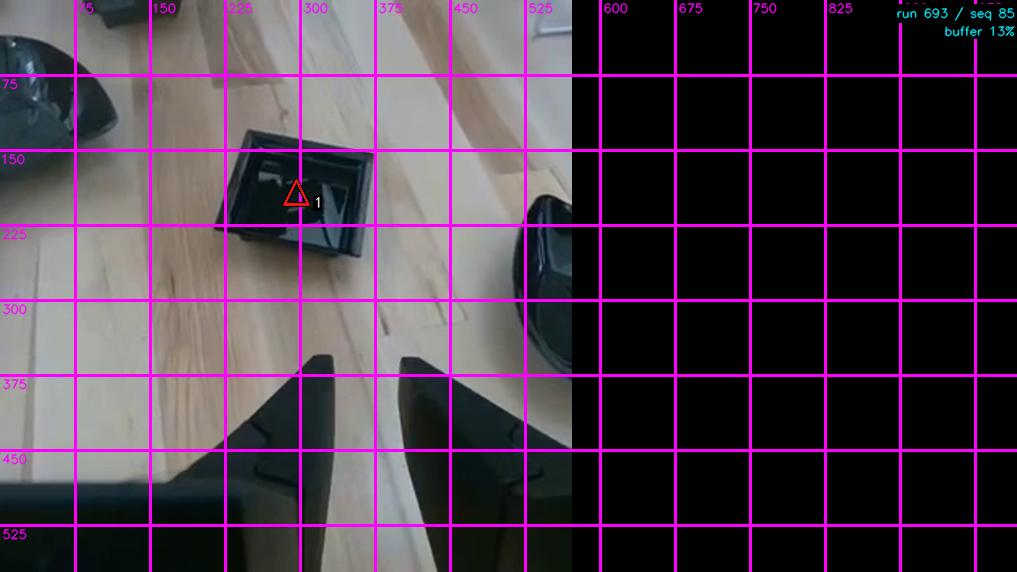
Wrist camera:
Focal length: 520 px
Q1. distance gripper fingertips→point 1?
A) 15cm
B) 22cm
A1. A

